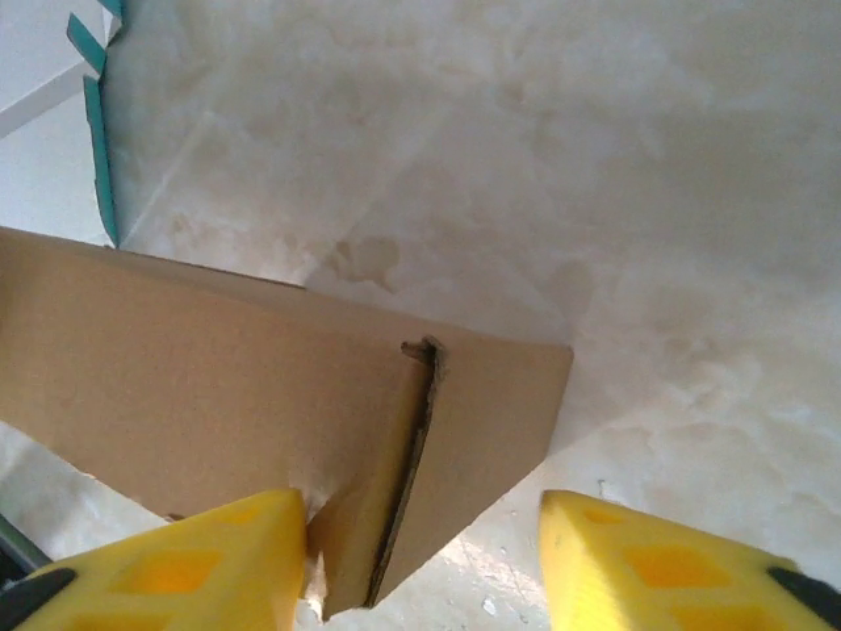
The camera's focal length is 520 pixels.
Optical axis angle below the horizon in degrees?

65 deg.

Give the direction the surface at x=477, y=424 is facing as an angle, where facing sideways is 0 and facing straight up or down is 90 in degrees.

0 deg.

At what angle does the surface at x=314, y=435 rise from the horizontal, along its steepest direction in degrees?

5 deg.

